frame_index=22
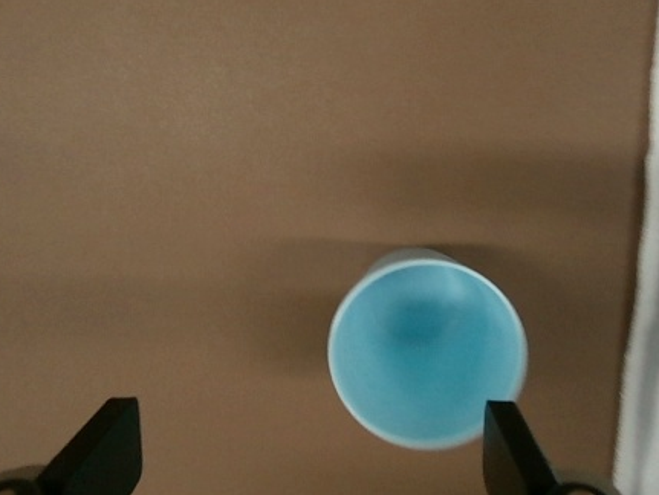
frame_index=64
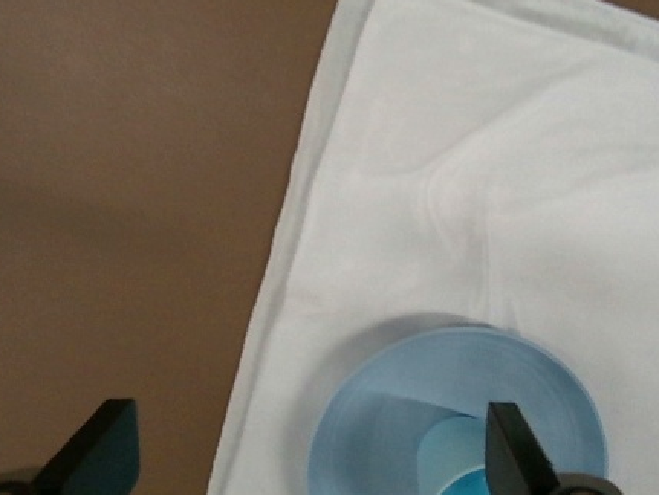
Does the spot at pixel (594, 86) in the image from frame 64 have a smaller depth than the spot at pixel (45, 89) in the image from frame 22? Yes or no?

No

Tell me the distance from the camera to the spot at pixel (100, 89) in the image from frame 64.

Approximately 37.0 cm

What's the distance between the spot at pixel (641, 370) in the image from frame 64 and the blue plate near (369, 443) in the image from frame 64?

Approximately 19.1 cm

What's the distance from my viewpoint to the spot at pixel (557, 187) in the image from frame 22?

Approximately 29.6 cm

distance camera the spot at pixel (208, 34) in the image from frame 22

Approximately 29.6 cm

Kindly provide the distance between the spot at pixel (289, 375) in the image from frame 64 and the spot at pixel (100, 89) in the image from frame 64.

Approximately 22.0 cm

